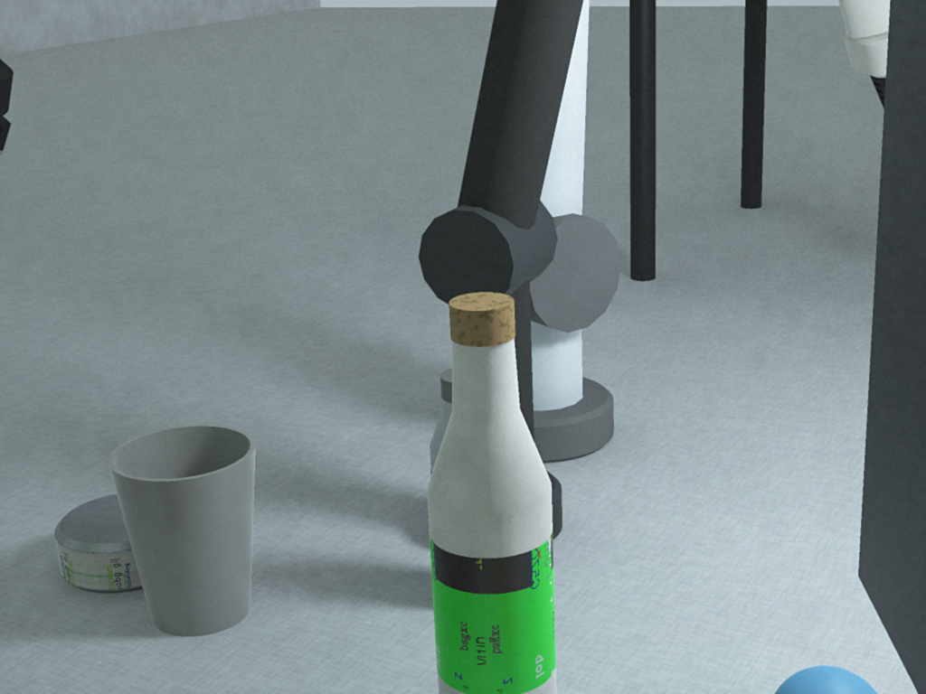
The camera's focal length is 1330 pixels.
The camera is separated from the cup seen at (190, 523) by 0.757 m.
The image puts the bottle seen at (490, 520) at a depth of 0.615 m.
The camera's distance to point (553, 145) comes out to 0.959 m.
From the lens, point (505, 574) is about 0.625 m away.
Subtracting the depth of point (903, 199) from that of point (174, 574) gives 0.292 m.
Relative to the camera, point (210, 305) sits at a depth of 1.456 m.
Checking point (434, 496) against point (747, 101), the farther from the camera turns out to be point (747, 101).
